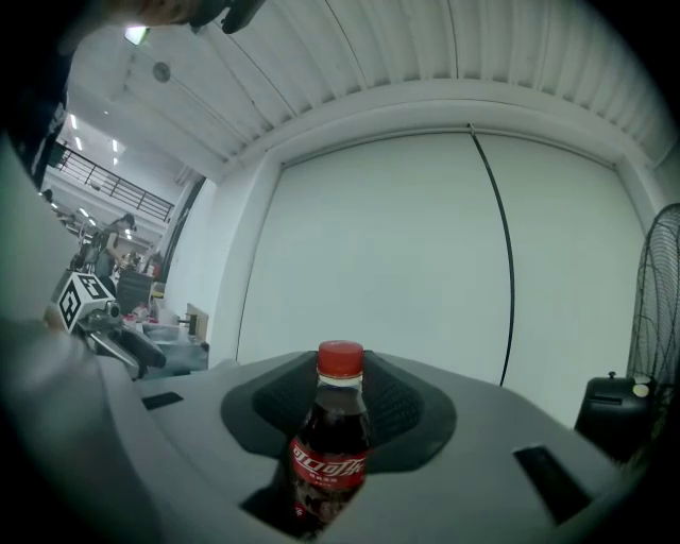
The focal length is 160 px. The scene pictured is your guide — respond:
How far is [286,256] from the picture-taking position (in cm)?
110.2

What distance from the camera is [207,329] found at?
97.4 centimetres

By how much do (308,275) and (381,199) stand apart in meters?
0.648

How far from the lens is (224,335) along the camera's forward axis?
40.57 inches

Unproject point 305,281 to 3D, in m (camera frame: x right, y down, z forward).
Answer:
(-0.223, 0.050, 0.983)

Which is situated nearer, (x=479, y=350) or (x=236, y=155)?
(x=479, y=350)

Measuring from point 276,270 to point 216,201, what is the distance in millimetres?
1443

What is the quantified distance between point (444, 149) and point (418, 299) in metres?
1.014

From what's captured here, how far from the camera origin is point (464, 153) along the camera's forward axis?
0.745m

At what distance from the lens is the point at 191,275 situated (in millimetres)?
1359

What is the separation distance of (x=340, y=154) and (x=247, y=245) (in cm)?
108.6

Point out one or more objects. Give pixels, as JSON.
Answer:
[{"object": "bottle", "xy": [328, 453]}]

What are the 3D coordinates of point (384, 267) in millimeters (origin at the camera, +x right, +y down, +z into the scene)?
(219, -29, 806)

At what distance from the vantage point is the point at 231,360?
0.852m

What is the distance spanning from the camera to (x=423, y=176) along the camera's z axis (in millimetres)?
829

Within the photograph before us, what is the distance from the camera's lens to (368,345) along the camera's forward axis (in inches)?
29.23

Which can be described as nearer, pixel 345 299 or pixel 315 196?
pixel 345 299

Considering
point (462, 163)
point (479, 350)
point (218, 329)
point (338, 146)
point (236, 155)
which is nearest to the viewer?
point (479, 350)
